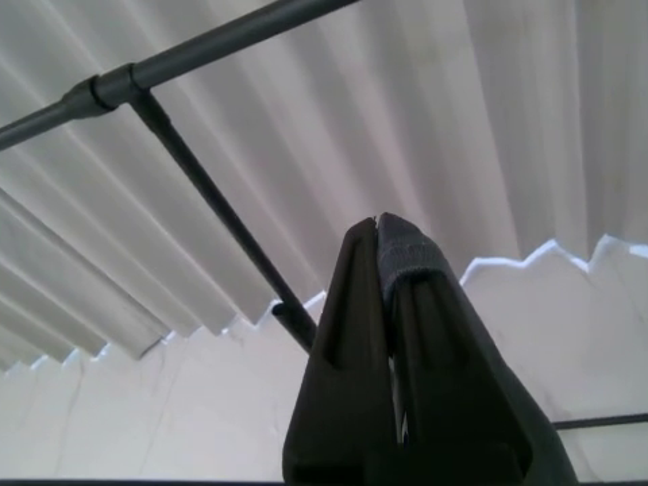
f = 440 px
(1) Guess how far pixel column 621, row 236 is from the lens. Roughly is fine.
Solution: 130 cm.
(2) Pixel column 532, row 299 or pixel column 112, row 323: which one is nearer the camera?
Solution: Pixel column 532, row 299.
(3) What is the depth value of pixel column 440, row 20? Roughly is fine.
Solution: 93 cm.
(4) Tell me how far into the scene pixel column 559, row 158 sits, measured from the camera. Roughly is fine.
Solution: 113 cm.
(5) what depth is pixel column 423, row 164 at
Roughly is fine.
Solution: 120 cm.
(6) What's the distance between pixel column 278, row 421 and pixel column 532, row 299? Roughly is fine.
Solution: 89 cm.
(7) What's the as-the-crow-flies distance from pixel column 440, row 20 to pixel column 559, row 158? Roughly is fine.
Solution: 50 cm.
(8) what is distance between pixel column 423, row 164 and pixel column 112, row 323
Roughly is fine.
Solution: 140 cm.
